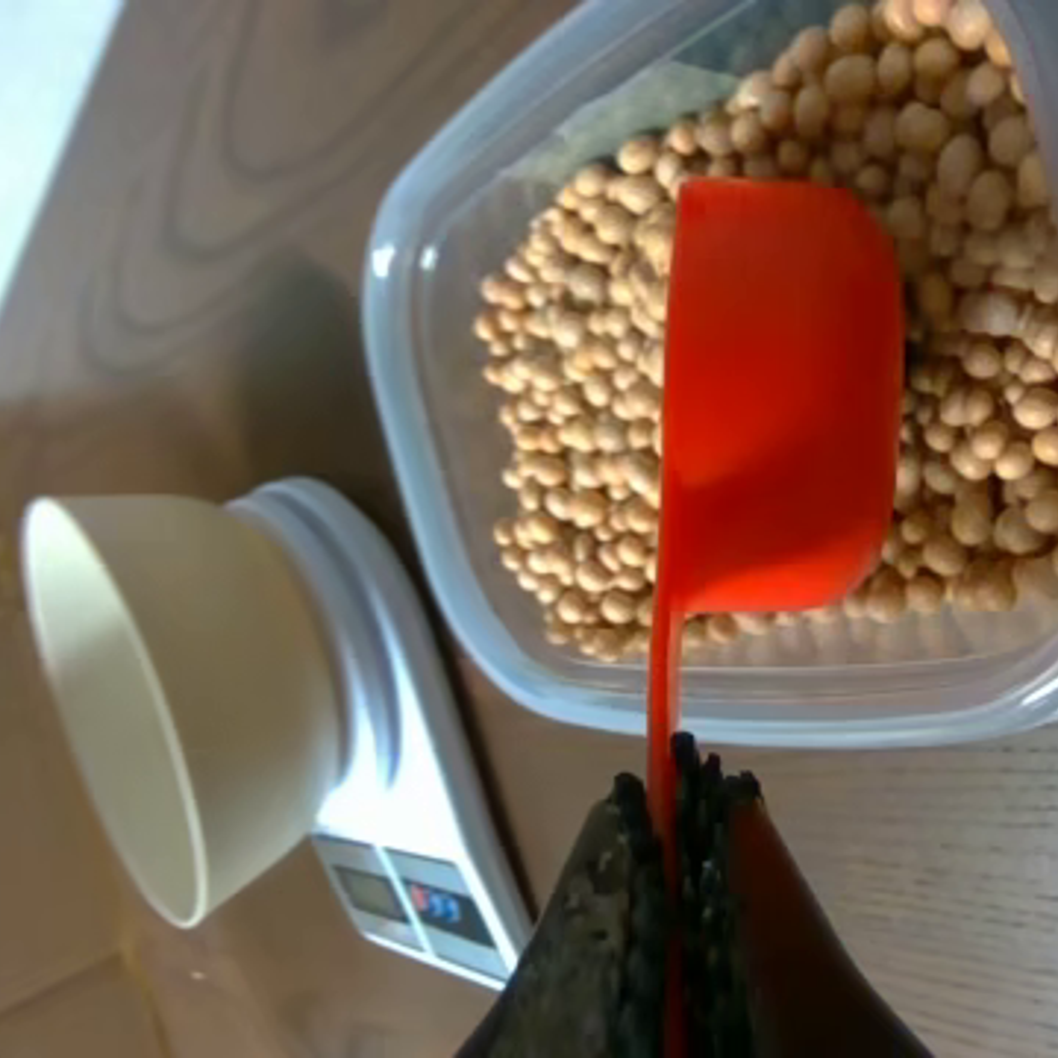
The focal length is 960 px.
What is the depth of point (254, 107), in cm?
37.3
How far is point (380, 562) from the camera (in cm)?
36.0
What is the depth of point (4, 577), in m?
0.994
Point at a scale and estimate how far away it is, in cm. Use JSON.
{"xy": [407, 841], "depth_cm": 39.0}
